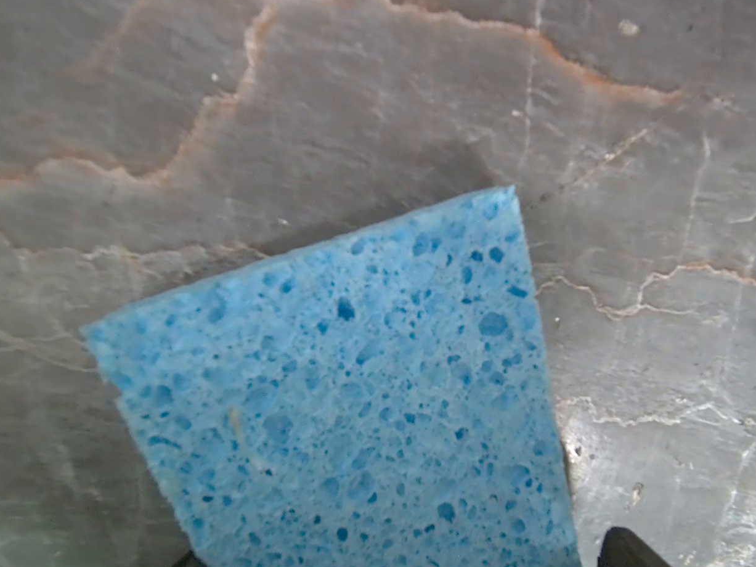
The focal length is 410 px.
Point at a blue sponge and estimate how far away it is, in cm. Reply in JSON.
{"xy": [336, 408], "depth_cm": 7.6}
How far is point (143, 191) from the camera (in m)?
0.076
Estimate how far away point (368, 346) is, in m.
0.074
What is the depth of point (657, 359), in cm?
9.9
